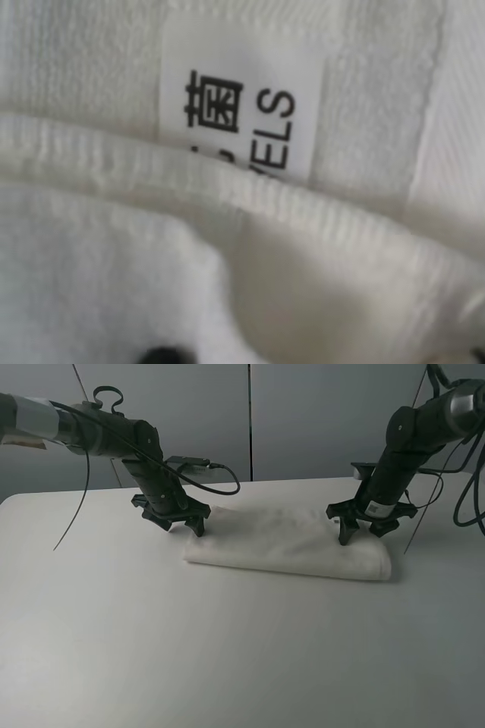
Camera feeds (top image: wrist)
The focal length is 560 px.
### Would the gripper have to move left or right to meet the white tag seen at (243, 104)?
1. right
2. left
2

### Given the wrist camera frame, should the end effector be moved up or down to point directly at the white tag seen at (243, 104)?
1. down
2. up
2

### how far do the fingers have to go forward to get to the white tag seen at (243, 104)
0.3 in

